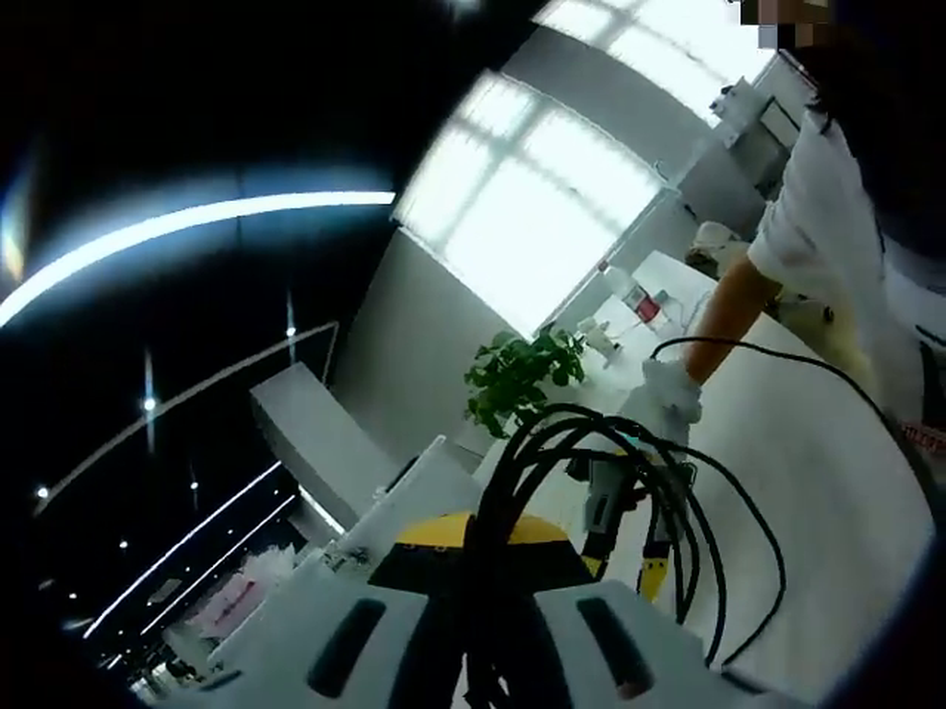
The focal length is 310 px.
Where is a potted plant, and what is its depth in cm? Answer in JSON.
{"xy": [525, 377], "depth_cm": 96.0}
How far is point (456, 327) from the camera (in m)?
3.006
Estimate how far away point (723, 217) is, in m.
1.170
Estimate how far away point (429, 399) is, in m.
3.491
